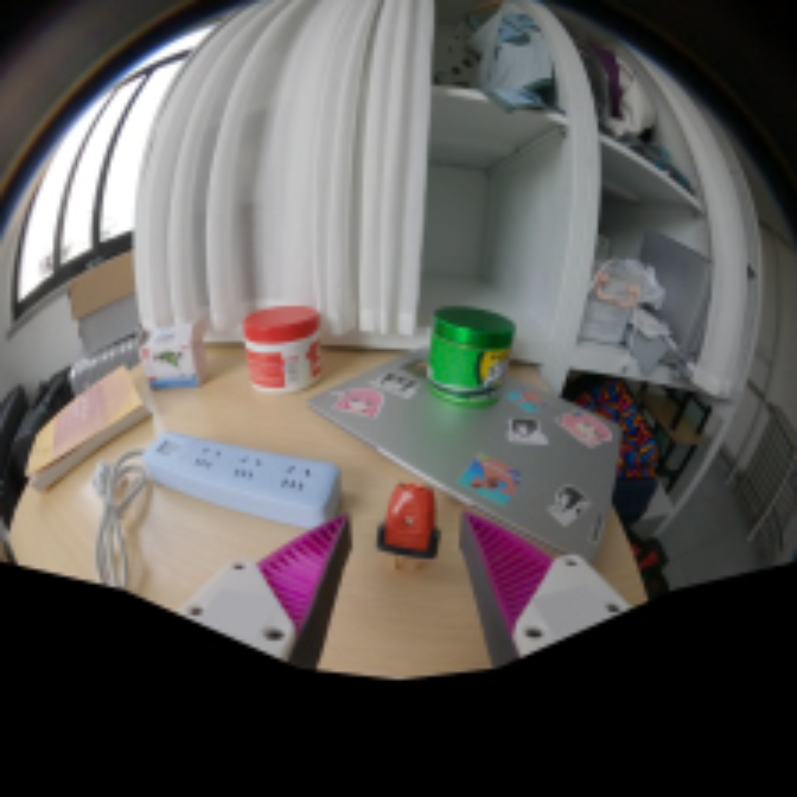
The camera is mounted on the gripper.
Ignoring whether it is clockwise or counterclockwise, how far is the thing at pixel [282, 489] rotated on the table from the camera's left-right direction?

5 degrees.

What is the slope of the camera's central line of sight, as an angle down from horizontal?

32 degrees.

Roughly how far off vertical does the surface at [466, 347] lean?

5 degrees.

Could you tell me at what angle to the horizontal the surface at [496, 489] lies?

1 degree.

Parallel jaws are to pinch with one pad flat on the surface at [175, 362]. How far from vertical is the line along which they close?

83 degrees.

